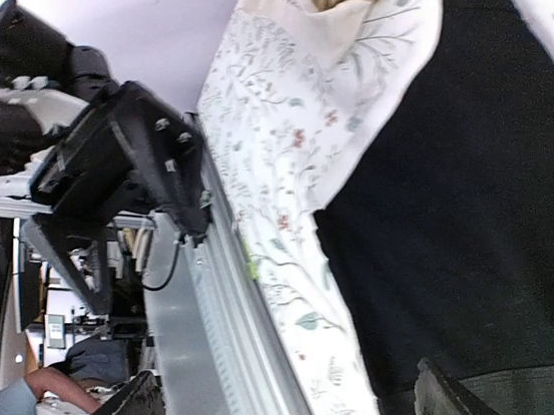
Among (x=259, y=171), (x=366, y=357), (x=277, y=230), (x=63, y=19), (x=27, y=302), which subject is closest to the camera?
(x=366, y=357)

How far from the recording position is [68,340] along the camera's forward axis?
2.976 metres

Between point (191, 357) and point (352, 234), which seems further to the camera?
point (191, 357)

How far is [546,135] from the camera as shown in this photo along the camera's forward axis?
11.8 cm

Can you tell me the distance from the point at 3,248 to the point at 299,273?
5511 millimetres

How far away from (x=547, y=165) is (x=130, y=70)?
66.7cm

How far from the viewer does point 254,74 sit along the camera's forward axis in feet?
1.332

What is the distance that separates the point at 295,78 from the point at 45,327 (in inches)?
159.01

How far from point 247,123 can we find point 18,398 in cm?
105.7

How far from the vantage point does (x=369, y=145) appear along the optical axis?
8.42 inches

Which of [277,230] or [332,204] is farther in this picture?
[277,230]

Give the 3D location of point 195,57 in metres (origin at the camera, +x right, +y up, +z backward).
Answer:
(-0.162, 0.296, -0.616)

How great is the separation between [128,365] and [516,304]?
279.8cm

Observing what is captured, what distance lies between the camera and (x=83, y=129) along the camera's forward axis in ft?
0.562

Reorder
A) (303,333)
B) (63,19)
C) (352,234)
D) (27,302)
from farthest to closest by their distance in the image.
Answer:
(27,302) > (63,19) > (303,333) > (352,234)

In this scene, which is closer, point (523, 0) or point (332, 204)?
point (523, 0)

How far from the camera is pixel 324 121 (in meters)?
0.272

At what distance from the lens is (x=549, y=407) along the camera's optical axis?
0.321 feet

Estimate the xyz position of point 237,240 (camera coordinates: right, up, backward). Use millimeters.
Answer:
(-47, -39, -396)

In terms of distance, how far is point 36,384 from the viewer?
2.513 ft

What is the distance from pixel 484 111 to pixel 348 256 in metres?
0.127

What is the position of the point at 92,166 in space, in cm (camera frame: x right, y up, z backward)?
(-11.2, 2.6, -18.5)

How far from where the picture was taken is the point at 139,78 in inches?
23.78
